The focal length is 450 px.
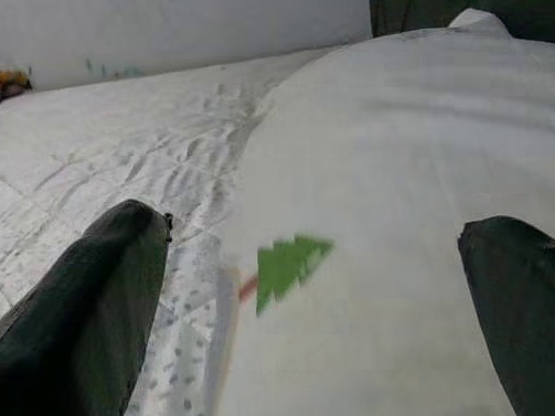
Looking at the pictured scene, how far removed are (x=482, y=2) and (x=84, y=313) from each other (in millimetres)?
633

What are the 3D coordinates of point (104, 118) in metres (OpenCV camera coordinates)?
(-0.383, -0.197, 0.997)

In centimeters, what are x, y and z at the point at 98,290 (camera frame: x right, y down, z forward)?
(-2.6, 1.2, 6.6)

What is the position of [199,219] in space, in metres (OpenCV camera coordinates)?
(-0.094, 0.014, 0.544)

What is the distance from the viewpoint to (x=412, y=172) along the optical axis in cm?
21.3

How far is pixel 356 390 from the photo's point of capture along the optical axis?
0.514 feet

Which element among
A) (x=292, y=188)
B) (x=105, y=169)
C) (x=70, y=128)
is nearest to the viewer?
(x=292, y=188)

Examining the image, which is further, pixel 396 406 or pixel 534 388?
pixel 396 406

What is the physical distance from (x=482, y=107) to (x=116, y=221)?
8.20 inches

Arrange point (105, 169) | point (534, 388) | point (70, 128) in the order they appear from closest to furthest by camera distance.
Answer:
1. point (534, 388)
2. point (105, 169)
3. point (70, 128)

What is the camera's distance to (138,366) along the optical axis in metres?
0.087

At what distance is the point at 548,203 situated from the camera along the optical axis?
6.77 inches

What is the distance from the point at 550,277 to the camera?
0.073 meters

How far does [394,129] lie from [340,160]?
4.1cm

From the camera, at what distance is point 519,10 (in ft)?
1.578

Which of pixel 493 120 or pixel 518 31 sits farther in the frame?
pixel 518 31

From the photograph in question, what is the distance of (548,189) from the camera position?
176mm

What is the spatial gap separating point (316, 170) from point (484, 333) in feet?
0.510

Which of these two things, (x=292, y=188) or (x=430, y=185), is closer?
(x=430, y=185)

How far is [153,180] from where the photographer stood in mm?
667

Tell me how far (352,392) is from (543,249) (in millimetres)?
99

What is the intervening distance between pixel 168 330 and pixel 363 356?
0.258m

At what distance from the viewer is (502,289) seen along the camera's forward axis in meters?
0.086
